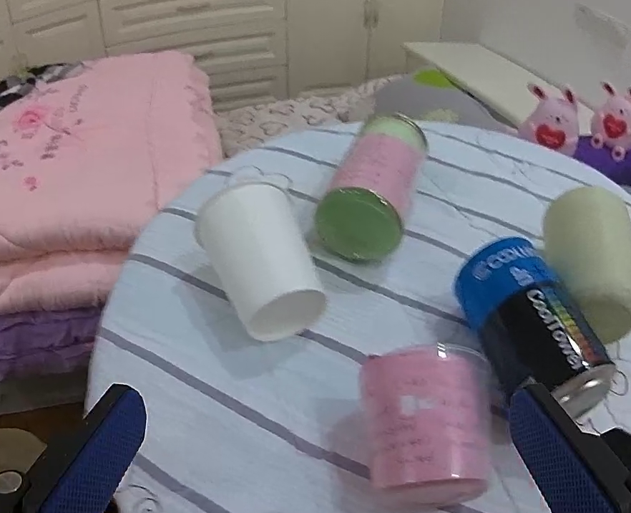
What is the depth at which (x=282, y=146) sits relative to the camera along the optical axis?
1.497ft

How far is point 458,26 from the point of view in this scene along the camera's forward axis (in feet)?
5.918

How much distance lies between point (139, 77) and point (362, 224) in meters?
1.067

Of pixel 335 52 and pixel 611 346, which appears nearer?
pixel 611 346

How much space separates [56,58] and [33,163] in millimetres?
1090

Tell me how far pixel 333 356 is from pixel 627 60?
1371 millimetres

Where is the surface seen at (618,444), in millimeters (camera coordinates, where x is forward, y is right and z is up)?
(115, 104, -65)

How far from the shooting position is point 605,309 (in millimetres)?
241

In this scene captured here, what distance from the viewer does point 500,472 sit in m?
0.207

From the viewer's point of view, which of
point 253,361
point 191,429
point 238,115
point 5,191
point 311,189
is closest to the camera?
point 191,429

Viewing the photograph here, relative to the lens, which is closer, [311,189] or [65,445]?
[65,445]

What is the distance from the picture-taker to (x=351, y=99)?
5.135 ft

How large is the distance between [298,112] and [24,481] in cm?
152.8

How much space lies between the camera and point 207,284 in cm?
31.0

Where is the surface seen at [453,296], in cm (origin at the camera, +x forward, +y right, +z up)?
(30.7, 10.0, -2.9)

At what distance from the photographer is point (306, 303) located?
260mm

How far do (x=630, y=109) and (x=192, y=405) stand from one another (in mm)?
966

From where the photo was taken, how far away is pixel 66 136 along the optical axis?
836 mm

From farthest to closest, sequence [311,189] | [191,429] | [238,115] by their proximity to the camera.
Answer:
[238,115]
[311,189]
[191,429]

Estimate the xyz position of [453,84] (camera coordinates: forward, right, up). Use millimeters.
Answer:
(1316, 447, 561)

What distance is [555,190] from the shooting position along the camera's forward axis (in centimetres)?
41.0

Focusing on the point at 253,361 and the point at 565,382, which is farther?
the point at 253,361

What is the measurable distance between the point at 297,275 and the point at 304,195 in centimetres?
15.2
